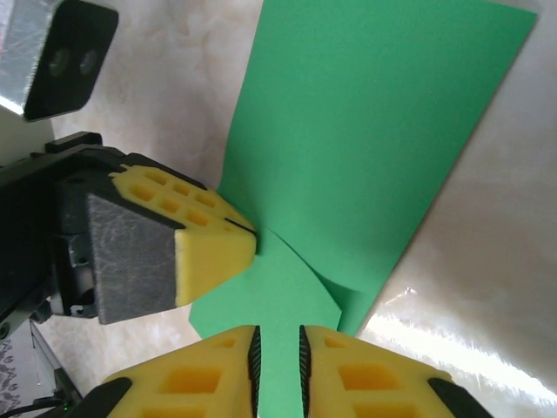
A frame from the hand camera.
Point column 473, row 356 is how far from the camera? Answer: approx. 0.099 m
Quick one: point column 493, row 92 or point column 28, row 292, which is farther out from the camera? Answer: point column 28, row 292
In this image, is point column 437, row 337 over 0.2 m away from the camera? Answer: no
Point column 425, row 202 further away than point column 318, row 199? Answer: no
